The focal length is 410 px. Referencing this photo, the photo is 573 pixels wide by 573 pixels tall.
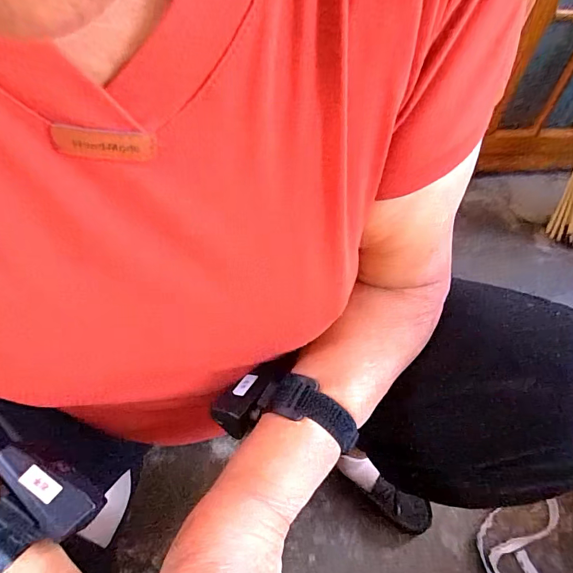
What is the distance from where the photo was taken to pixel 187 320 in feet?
0.817

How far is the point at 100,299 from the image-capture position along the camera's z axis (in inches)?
8.71

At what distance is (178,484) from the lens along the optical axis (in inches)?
24.08

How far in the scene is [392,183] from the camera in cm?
24.0

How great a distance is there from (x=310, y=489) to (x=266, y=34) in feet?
0.839

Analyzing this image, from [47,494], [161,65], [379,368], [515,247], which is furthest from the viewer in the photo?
[515,247]

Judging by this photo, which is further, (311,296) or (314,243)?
(311,296)

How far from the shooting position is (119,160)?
0.623 feet

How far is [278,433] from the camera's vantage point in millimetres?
269

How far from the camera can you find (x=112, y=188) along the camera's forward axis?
0.643ft

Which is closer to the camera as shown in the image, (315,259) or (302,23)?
(302,23)

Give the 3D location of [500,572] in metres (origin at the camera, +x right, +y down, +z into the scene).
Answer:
(0.311, 0.418, 0.538)

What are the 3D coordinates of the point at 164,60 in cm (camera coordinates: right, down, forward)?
(-4.7, -8.4, 17.7)

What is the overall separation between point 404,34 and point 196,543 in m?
0.271

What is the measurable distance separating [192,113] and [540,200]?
1307 mm

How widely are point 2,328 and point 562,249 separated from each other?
112.7 cm

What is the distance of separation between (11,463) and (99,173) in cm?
19.4

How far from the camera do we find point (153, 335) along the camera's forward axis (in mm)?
250

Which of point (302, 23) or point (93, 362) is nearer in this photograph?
point (302, 23)

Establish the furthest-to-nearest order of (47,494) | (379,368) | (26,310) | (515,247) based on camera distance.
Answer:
(515,247) > (379,368) > (47,494) > (26,310)

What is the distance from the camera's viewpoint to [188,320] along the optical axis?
9.81 inches

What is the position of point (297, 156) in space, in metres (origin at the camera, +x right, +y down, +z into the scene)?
(0.005, -0.058, 0.208)

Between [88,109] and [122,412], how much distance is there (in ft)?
0.907
